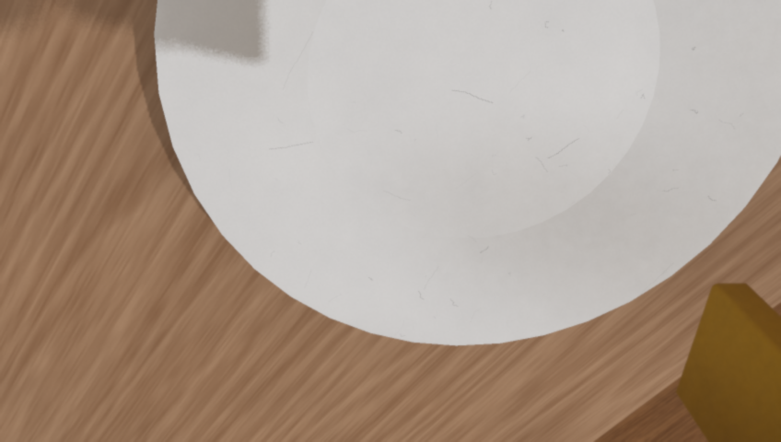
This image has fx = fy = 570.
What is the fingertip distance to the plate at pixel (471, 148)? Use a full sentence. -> The gap between the jaw tips and the plate at pixel (471, 148) is about 5 inches.
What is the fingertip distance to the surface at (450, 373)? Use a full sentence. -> The gap between the jaw tips and the surface at (450, 373) is about 7 inches.
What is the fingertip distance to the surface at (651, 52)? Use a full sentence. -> The gap between the jaw tips and the surface at (651, 52) is about 6 inches.
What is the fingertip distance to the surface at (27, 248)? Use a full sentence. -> The gap between the jaw tips and the surface at (27, 248) is about 7 inches.
